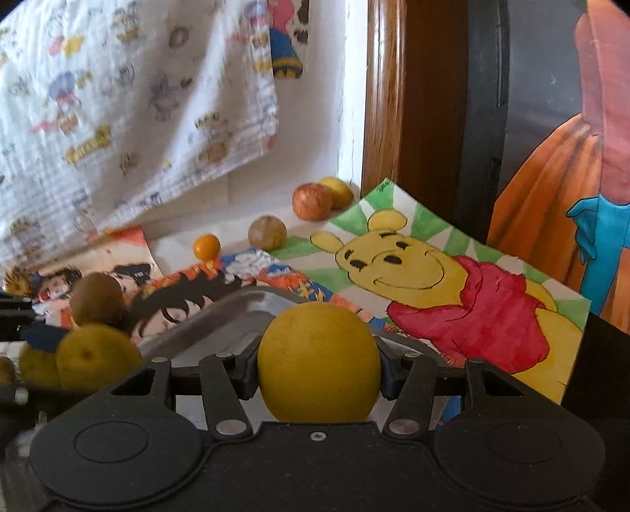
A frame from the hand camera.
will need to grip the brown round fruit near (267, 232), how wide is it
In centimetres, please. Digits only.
4.9

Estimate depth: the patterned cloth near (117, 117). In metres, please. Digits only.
0.262

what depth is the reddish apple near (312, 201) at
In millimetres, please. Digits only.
433

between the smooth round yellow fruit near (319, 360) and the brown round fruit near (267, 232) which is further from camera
brown round fruit

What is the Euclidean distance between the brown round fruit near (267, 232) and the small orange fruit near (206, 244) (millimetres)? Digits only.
76

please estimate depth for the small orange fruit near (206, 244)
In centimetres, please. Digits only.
33.1

